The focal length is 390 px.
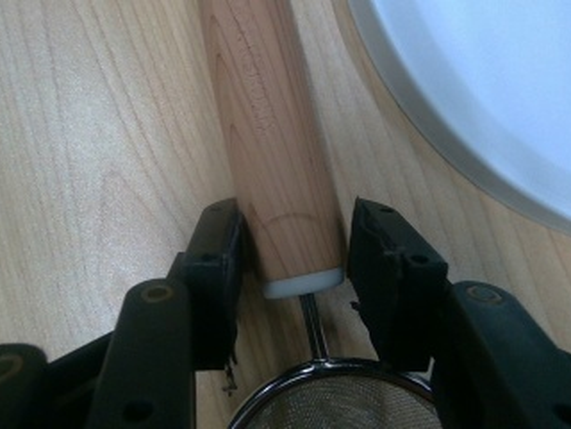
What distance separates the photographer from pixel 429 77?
0.361 feet

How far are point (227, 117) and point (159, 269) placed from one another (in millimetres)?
48

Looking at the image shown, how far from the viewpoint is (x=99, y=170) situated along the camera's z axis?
10.8cm

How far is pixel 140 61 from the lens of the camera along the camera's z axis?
11.0cm

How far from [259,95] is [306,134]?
1.4cm

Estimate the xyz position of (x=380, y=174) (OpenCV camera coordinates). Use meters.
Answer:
(0.029, -0.012, 0.120)

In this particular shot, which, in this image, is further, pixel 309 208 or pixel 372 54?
pixel 372 54

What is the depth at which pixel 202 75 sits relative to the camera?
11.3 centimetres

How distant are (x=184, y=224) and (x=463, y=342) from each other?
0.08 m

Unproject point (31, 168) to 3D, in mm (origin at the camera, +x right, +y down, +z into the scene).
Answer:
(-73, -13, 105)

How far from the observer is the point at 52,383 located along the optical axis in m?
0.06

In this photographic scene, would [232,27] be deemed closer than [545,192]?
Yes

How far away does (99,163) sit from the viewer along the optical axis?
4.25 inches

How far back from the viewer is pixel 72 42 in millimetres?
108

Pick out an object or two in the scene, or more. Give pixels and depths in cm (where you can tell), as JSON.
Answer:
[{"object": "metal mesh bowl", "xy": [336, 403]}, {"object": "wooden handle", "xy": [273, 115], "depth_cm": 8.8}]

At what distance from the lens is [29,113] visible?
0.11 metres

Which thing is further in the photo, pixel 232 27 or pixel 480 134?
pixel 480 134
